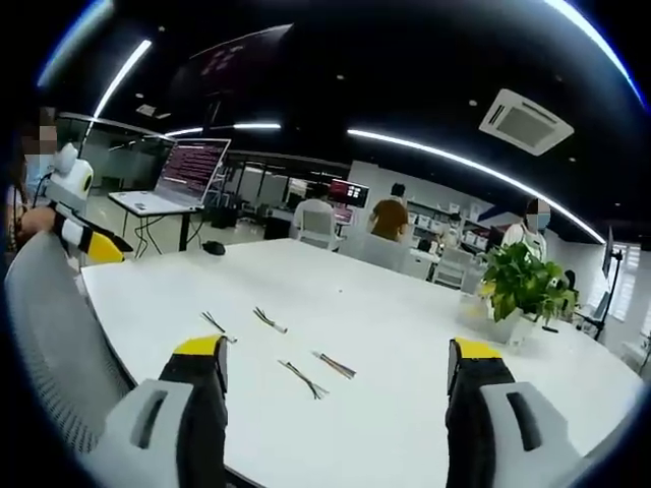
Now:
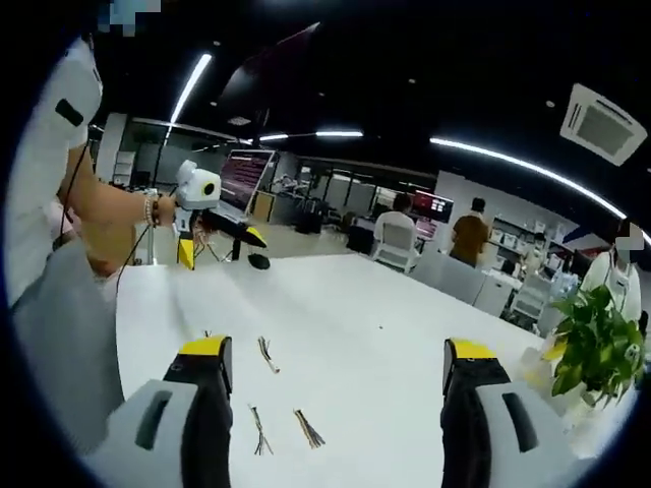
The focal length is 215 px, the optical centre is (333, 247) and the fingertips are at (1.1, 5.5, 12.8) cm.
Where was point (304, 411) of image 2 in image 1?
[326, 353]
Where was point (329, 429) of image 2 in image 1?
[351, 362]
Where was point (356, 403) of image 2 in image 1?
[357, 340]
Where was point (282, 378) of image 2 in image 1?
[293, 335]
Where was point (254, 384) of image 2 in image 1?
[273, 345]
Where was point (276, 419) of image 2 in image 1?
[309, 366]
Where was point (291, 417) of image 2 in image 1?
[318, 360]
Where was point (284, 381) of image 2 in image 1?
[297, 337]
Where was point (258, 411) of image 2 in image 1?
[293, 365]
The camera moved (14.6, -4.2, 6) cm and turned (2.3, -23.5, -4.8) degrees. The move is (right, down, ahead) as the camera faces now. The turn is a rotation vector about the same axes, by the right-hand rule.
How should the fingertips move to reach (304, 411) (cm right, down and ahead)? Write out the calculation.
In image 1: (326, 353)
Lens distortion: significant, but it mostly cancels in the depth
Corrected for the turn = (326, 353) rotated by (-2.3, 23.5, 4.8) degrees = (409, 374)
Parallax in x = 409 - 304 = 105 px
Pixels from centre = 409 - 333 = 76 px
Depth = (focal length * move right - pixels from centre * move ahead) / parallax = (215 * 14.6 - 76 * 6) / 105 = (3139 - 456) / 105 = 2683 / 105 = 25.6 cm
Right of the camera: about -4.3 cm
Down from the camera: about 25.2 cm
From the fingertips = (right, down, depth) - fingertips = (-4.3, 25.2, 25.6) - (1.1, 5.5, 12.8) = (-5.4, 19.7, 12.8) cm
Would the fingertips close on that exact spot? no
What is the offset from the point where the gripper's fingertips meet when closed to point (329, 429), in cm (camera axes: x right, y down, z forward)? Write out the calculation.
In image 1: (351, 362)
Lens distortion: significant, but it mostly cancels in the depth
Corrected for the turn = (351, 362) rotated by (-2.3, 23.5, 4.8) degrees = (438, 394)
Parallax in x = 438 - 329 = 109 px
Pixels from centre = 438 - 333 = 105 px
Depth = (focal length * move right - pixels from centre * move ahead) / parallax = (215 * 14.6 - 105 * 6) / 109 = (3139 - 630) / 109 = 2509 / 109 = 23.0 cm
Right of the camera: about -0.6 cm
Down from the camera: about 26.8 cm
From the fingertips = (right, down, depth) - fingertips = (-0.6, 26.8, 23.0) - (1.1, 5.5, 12.8) = (-1.7, 21.3, 10.2) cm
Would the fingertips close on that exact spot? no
